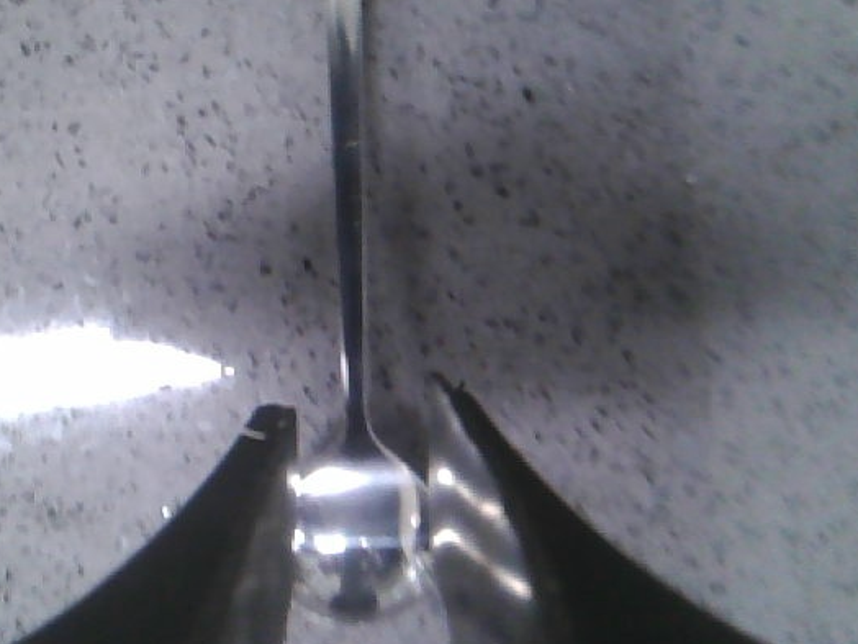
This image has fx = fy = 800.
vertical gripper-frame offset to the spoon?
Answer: Down: 1.7 in.
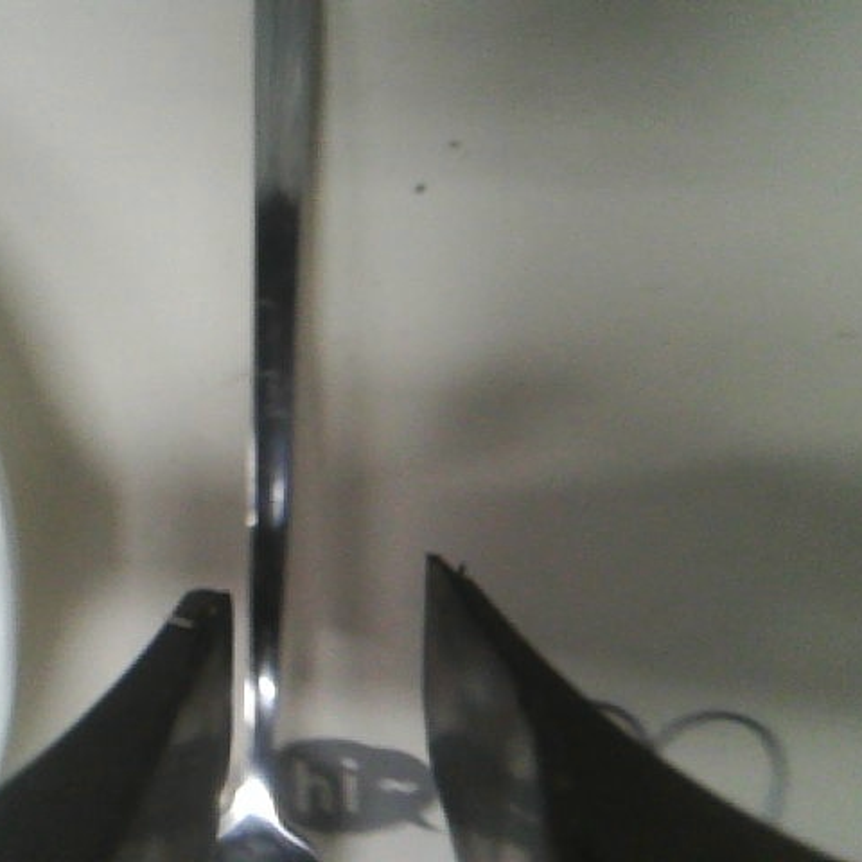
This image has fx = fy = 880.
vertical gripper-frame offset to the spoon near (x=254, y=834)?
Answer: Down: 2.2 in.
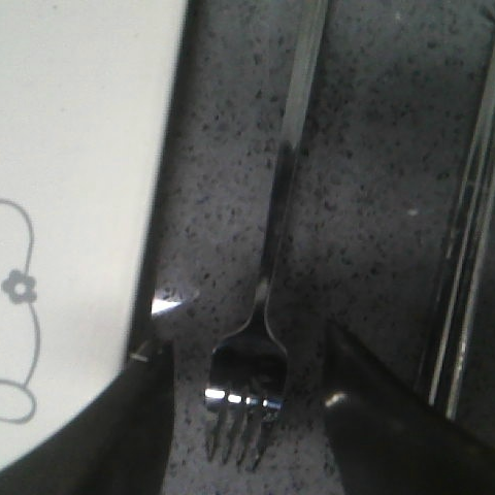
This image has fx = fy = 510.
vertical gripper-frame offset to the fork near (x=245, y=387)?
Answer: Down: 1.3 in.
